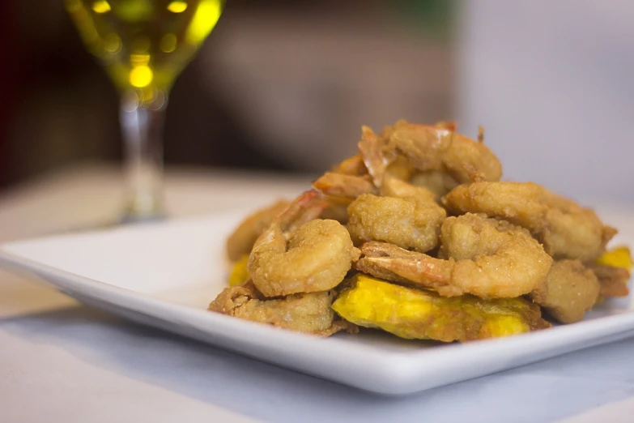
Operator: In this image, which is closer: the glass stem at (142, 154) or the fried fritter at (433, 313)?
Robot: the fried fritter
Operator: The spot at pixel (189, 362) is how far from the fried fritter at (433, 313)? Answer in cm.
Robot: about 7.8 cm
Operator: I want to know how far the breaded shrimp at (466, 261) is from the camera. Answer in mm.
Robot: about 336 mm
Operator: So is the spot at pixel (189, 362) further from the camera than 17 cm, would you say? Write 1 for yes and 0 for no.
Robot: 1
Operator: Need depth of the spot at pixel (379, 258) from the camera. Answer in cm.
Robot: about 34.4 cm
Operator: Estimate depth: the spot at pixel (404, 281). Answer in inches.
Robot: about 13.5 in
